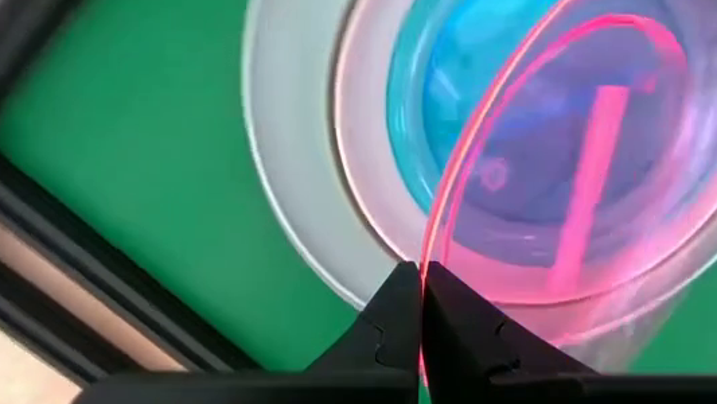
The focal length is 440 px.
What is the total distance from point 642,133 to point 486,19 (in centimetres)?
9.2

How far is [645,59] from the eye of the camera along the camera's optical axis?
0.191 meters

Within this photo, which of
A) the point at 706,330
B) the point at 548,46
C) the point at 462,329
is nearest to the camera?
the point at 462,329

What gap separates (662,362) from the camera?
0.257 metres

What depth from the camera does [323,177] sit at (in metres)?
0.220

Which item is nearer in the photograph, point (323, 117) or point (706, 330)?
point (323, 117)

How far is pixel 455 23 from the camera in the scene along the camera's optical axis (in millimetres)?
196

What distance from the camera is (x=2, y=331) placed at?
24.8 centimetres

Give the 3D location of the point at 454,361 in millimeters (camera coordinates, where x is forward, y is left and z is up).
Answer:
(74, -16, -27)

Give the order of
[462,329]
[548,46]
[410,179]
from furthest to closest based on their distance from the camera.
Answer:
[410,179]
[548,46]
[462,329]

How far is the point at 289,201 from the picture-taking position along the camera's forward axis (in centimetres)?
22.6

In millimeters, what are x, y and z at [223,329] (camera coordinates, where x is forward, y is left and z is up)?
(258, 79, -75)

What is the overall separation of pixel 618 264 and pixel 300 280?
0.170m

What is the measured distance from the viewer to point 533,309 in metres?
0.220

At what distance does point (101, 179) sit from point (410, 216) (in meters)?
0.164

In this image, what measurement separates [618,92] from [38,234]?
11.61 inches

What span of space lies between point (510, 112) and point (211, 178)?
0.505 feet

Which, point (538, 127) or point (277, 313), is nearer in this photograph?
point (538, 127)

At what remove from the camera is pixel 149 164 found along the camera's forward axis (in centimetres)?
23.4

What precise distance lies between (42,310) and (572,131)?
0.972 feet

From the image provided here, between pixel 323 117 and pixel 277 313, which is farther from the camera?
pixel 277 313

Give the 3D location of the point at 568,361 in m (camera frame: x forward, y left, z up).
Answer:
(0.060, -0.030, -0.023)

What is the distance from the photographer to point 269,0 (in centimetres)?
19.9
